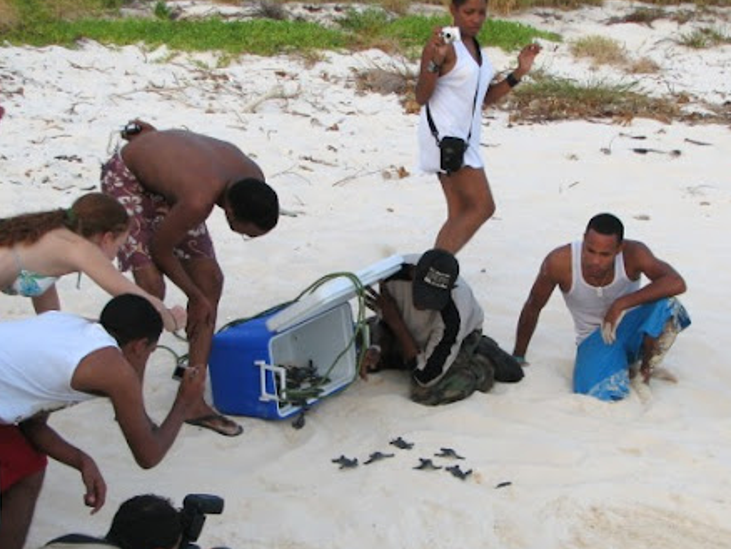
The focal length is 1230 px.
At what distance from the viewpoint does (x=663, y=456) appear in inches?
193

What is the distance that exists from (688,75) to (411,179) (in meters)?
3.84

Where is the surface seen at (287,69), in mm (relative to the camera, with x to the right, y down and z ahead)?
(-650, -1726, 10451)

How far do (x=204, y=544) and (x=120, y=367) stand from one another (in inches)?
37.0

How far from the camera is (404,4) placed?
41.6 ft

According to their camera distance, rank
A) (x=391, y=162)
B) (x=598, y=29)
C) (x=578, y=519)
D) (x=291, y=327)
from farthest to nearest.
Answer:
(x=598, y=29), (x=391, y=162), (x=291, y=327), (x=578, y=519)

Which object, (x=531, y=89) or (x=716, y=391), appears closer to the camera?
(x=716, y=391)

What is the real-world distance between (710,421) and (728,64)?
7086mm

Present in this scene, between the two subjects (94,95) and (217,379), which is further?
(94,95)

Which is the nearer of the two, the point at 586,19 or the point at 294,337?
the point at 294,337

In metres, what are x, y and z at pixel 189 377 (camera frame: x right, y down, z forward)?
(-0.59, 0.35, 4.15)

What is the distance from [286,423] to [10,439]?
172cm

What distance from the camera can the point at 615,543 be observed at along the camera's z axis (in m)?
4.26

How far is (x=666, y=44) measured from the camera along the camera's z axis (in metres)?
12.0

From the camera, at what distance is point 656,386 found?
566cm

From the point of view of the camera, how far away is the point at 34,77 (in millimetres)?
9606

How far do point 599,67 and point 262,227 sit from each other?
282 inches

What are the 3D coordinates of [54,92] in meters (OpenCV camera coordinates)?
(-2.34, -1.37, 9.41)

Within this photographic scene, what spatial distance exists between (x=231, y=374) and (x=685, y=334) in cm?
250

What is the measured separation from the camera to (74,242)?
165 inches

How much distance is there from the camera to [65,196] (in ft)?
25.6

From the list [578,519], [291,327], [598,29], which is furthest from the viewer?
[598,29]

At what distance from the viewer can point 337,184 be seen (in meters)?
8.53
